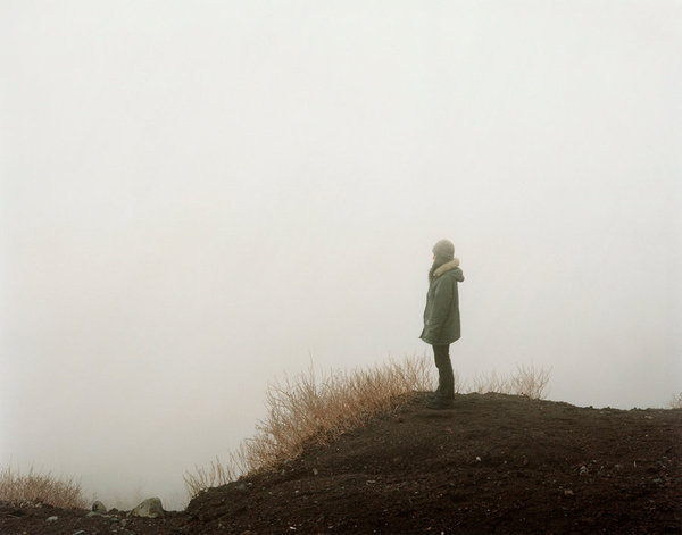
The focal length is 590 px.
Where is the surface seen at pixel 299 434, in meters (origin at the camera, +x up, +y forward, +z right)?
(-2.29, 8.10, -0.57)

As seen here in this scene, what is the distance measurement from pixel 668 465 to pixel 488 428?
1.94m

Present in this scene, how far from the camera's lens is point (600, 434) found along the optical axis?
675cm

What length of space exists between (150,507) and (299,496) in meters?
2.17

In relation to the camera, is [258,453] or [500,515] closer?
[500,515]

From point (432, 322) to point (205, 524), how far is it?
142 inches

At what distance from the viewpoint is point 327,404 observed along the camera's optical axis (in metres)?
8.41

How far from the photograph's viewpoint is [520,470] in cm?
581

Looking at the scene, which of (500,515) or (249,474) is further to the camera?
(249,474)

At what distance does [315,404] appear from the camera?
8469 millimetres

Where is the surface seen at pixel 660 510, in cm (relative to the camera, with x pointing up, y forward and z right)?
(-191, 464, 251)

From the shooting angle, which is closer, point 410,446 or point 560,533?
point 560,533

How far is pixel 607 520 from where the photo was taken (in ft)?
15.1

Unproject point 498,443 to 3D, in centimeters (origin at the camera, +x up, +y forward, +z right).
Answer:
(-193, 648, 172)

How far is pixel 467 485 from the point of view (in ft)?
18.3

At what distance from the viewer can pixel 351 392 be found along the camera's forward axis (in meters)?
8.61

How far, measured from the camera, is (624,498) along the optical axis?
491cm

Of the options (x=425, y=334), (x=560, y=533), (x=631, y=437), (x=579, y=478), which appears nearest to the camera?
(x=560, y=533)

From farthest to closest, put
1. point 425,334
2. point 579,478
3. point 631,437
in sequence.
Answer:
point 425,334 > point 631,437 > point 579,478

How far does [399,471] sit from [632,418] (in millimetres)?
3240

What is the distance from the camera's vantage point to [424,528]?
496 centimetres

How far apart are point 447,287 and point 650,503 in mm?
3577

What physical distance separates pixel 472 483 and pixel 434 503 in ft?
1.75
